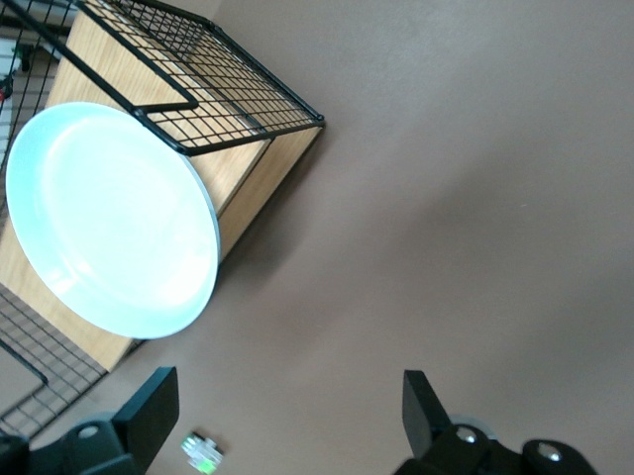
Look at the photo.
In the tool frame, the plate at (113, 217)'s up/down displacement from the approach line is 0.060 meters up.
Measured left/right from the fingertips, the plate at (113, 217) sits 0.154 meters left.
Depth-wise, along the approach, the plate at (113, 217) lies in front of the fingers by 0.152 meters.
